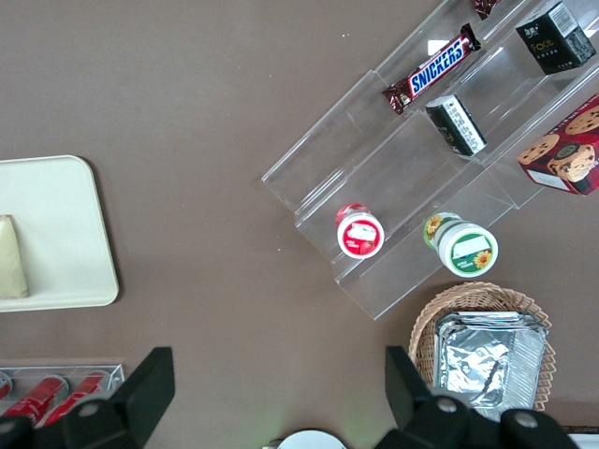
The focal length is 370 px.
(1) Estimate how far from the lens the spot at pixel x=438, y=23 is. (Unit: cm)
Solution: 52.1 centimeters
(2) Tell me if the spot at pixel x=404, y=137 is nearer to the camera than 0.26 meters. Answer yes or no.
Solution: no
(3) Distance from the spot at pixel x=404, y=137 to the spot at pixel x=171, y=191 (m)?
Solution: 0.378 meters
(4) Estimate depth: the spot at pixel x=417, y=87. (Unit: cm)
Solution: 46.7 centimeters
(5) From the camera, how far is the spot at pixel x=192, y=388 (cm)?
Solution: 69.8 centimeters
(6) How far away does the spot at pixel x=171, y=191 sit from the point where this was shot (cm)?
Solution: 60.2 centimeters
